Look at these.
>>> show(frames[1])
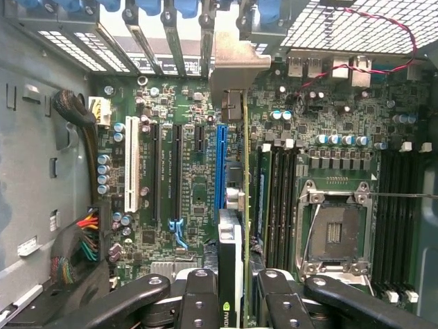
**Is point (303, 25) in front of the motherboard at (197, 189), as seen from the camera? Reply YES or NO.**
YES

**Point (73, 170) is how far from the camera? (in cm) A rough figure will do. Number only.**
22

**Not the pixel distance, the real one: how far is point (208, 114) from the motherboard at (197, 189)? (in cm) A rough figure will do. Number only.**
7

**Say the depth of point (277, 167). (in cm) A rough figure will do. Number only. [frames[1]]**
26

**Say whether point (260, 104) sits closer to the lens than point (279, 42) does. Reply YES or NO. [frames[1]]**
NO

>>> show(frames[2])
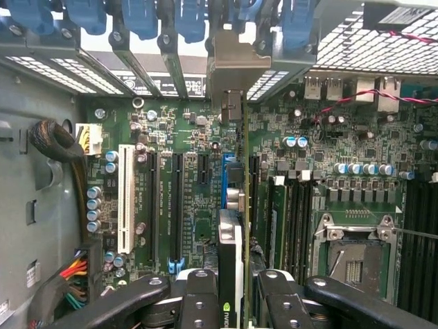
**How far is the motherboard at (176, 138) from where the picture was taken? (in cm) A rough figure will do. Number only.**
23

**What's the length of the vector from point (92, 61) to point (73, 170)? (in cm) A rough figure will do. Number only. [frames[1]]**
9

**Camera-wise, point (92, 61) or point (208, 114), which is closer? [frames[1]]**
point (92, 61)

